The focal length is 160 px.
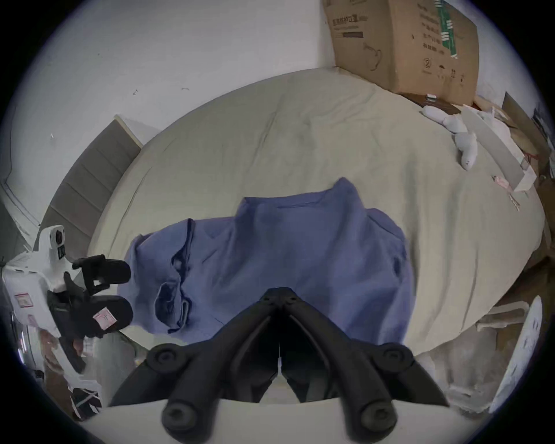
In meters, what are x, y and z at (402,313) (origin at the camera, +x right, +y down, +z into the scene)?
(0.116, 0.084, 0.108)

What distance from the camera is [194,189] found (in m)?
0.303

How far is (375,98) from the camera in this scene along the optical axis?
1.052 ft

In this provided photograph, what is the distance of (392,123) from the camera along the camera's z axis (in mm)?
251

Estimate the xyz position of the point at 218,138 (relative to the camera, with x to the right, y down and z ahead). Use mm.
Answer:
(-160, -230, 394)

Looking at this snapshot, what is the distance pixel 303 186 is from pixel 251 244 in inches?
4.33

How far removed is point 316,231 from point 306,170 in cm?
10.9

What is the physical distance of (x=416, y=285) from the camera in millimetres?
121

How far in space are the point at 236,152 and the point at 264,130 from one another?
0.285 feet

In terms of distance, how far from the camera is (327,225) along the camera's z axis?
177 millimetres

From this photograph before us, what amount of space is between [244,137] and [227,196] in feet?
0.587

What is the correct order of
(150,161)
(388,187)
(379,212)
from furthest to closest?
(150,161)
(388,187)
(379,212)

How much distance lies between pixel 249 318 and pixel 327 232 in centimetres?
12.7

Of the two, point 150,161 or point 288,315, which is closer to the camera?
point 288,315

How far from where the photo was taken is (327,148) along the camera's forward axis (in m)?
0.253

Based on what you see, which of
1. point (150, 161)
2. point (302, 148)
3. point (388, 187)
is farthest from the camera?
point (150, 161)

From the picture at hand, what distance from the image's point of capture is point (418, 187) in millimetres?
172

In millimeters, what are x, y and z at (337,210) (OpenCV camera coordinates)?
(69, -13, 183)

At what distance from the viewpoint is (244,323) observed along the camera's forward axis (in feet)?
0.217

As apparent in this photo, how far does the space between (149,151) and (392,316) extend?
1.086 meters

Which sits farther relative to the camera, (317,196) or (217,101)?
(217,101)

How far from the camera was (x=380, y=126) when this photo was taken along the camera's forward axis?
25.2 cm

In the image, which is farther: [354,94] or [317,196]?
[354,94]
